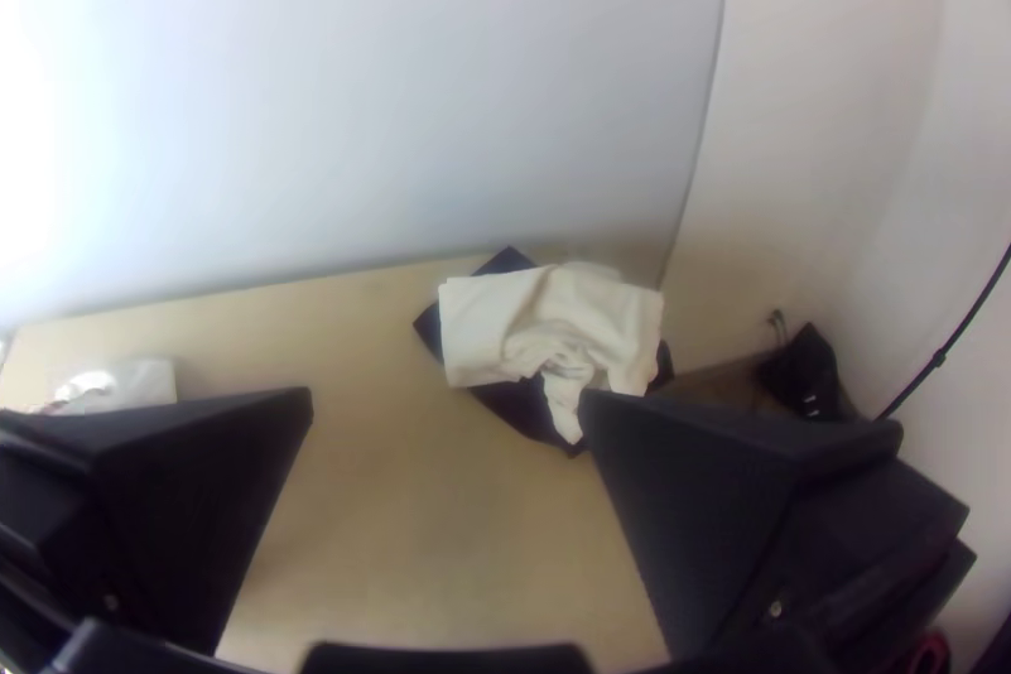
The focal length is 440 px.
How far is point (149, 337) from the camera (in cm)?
58.7
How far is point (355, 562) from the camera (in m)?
0.359
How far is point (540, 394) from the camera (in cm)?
46.0
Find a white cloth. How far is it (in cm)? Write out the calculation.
Location: (555, 321)
Edge pixels: (547, 266), (564, 438)
Apparent span = √((564 - 547)² + (438 - 266)²) = 173 px
True span ≈ 18.6 cm
Distance = focal length · true span / apparent span = 440 · 18.6 / 173 = 47.3 cm
